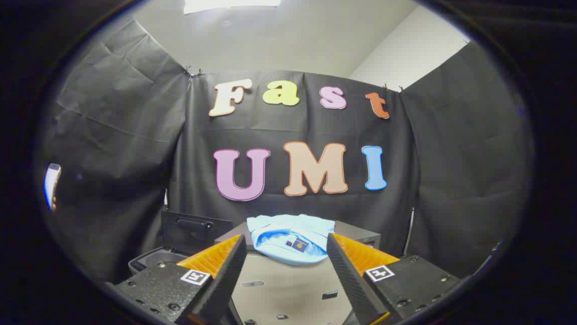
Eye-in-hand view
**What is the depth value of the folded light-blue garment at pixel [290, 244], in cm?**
27.6

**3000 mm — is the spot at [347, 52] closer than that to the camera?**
yes

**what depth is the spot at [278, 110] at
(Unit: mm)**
890

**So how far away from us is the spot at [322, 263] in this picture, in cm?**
28.3

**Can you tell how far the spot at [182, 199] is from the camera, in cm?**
72.7

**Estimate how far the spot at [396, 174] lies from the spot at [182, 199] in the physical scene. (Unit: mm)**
1203

